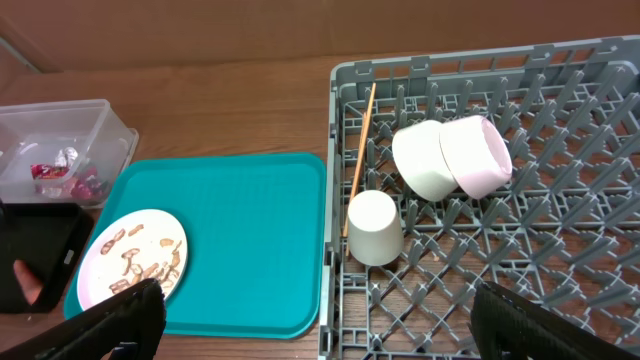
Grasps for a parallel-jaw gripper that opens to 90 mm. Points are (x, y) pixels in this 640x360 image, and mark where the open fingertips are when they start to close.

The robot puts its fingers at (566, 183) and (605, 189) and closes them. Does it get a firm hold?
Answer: No

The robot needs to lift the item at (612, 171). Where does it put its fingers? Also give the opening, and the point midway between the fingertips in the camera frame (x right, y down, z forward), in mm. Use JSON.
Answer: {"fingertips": [[597, 164], [627, 180]], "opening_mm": 37, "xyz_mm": [398, -8, 434]}

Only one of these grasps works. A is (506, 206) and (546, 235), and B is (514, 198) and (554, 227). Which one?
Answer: B

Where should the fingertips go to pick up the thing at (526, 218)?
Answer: [[516, 199], [553, 226]]

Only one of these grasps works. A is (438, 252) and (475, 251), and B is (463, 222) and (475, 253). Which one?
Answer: A

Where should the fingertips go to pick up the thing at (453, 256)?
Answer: [[444, 246], [469, 261]]

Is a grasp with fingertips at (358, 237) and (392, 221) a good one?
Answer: No

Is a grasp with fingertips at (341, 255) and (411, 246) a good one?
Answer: No

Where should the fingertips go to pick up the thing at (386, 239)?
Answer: [[340, 229], [409, 226]]

